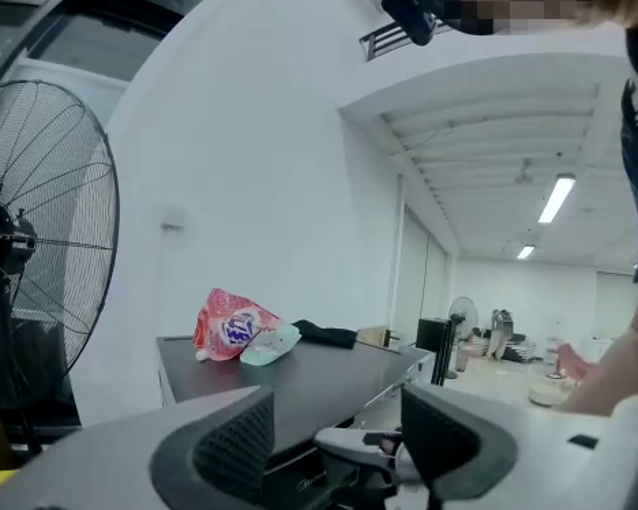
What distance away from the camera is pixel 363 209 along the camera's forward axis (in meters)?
1.755

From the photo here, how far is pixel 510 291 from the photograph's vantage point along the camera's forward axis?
3.490 meters

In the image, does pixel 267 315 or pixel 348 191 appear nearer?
pixel 267 315

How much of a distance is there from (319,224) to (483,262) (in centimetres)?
471.7

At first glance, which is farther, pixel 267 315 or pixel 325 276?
pixel 325 276

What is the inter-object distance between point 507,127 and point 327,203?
6.123 ft

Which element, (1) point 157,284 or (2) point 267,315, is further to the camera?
(1) point 157,284

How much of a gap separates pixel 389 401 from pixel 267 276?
867 mm

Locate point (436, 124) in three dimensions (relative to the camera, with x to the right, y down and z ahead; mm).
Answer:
(1105, -1311, 1681)

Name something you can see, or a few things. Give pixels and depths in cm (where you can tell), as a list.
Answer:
- fan (2, 240)
- pouch (236, 330): 42.6 cm

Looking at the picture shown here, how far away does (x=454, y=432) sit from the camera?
0.051 metres

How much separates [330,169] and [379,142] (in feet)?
2.874

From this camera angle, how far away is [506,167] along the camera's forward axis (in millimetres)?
1778

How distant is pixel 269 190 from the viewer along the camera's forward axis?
1.101 metres

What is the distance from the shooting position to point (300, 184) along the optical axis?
1252 millimetres

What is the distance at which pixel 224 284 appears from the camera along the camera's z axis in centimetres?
91.7

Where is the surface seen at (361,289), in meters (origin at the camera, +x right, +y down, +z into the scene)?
(0.372, 0.300, 1.735)

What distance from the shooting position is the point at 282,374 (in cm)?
38.9
